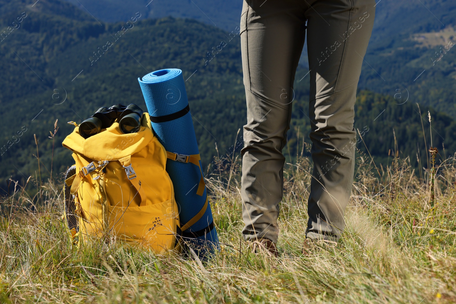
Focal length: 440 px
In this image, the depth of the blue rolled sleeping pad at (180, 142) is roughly 132.1 cm.
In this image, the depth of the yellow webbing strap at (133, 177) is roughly 121.8 cm.
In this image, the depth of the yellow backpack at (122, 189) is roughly 122.4 cm.
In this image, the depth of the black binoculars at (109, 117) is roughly 136.7 cm.
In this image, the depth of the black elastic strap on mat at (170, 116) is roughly 128.8 cm.
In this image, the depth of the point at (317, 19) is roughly 102.7 cm.
